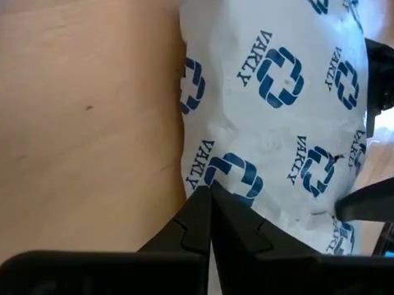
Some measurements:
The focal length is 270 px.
Find the real distance, not the image one, between the packet near <280, 123> and the spot at <131, 145>. A rough figure will do. Answer: 66 mm
Between the spot at <15, 106> and the packet near <280, 123>, which is further from where the shot was taken? Answer: the packet near <280, 123>
Check whether the distance from the camera to the spot at <61, 144> is below 40 mm. Yes or no? Answer: no
How far is the spot at <124, 117> from where the picture was taken? A rough figure will do. Answer: 110 mm
How far is the spot at <61, 144> away from the spot at <200, 111>? A rough figure will do. Answer: 57 mm
